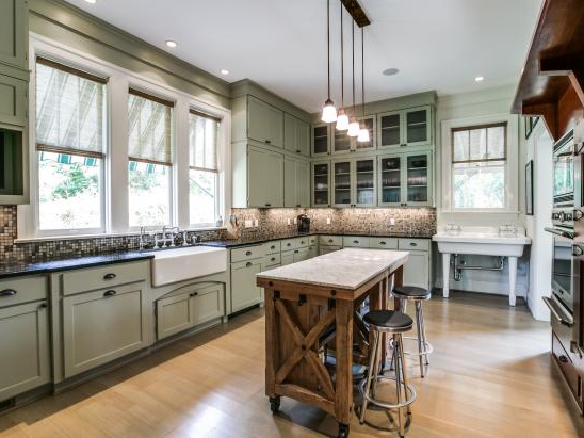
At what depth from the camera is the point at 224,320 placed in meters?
3.78

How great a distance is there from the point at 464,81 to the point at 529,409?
13.5ft

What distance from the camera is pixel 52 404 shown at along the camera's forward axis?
2.22 meters

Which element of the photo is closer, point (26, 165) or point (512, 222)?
point (26, 165)

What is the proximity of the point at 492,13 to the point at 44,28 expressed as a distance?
3.96 m

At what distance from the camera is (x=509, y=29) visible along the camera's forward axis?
312cm

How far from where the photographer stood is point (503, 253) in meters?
4.26

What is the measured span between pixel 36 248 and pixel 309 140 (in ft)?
14.9

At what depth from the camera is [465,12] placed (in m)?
2.86

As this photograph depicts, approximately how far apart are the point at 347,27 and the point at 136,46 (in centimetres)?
221

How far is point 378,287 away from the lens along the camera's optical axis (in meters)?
2.68

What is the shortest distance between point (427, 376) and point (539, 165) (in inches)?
115

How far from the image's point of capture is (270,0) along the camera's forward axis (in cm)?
273

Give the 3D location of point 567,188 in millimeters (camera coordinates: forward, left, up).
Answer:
(2094, -1867, 209)

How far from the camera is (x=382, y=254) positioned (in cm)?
293

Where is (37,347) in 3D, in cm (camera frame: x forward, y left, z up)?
(223, 178, -90)

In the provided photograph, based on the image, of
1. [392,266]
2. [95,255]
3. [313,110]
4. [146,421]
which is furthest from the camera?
[313,110]

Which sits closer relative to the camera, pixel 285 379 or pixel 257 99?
pixel 285 379

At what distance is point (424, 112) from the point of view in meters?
4.94

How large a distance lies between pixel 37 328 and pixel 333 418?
212 centimetres

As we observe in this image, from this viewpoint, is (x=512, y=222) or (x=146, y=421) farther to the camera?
(x=512, y=222)

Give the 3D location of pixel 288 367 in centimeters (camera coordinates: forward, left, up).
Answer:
(201, 2, -95)

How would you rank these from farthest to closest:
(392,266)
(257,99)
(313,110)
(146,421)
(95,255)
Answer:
(313,110) > (257,99) > (95,255) > (392,266) > (146,421)
